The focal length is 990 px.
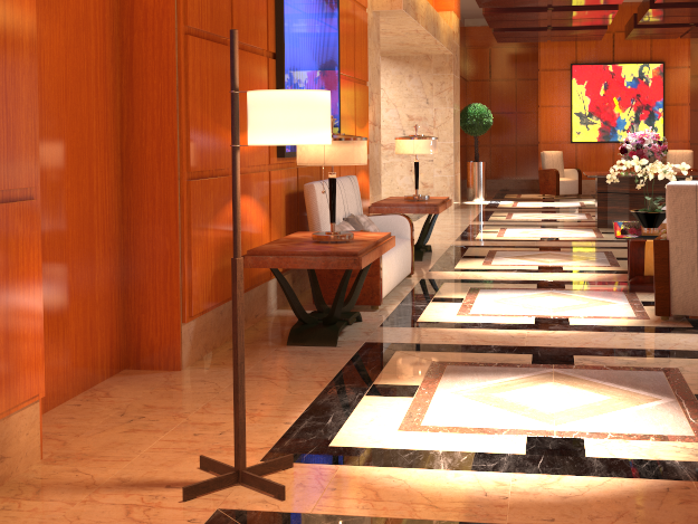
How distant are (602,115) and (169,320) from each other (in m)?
17.3

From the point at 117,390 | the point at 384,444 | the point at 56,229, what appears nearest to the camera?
the point at 384,444

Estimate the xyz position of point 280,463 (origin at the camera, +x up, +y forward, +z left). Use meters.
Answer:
(-0.76, 3.85, 0.26)

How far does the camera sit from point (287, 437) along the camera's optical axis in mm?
4284

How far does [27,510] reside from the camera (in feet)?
11.5

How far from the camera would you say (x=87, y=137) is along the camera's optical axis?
5.06 meters

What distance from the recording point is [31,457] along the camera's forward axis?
3.98 m

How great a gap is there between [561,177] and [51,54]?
1748 cm

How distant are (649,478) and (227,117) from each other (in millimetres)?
3444

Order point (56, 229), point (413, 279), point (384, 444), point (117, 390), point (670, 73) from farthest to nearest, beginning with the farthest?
1. point (670, 73)
2. point (413, 279)
3. point (117, 390)
4. point (56, 229)
5. point (384, 444)

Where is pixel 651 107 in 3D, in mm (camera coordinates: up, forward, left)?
(3321, 20973, -6540)

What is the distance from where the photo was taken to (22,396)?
3.80 m

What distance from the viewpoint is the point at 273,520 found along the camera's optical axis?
11.1 ft

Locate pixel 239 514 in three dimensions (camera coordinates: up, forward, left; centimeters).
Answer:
(-85, 344, 37)

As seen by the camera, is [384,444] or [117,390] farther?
[117,390]

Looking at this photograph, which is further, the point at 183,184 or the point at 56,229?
the point at 183,184

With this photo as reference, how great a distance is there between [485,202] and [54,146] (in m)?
15.0

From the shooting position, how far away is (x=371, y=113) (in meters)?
11.2

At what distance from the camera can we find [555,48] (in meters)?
21.3

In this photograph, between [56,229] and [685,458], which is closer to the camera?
[685,458]

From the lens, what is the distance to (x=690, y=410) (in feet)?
15.0

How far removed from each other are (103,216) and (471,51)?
64.4ft

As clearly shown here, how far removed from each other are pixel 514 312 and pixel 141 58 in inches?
130
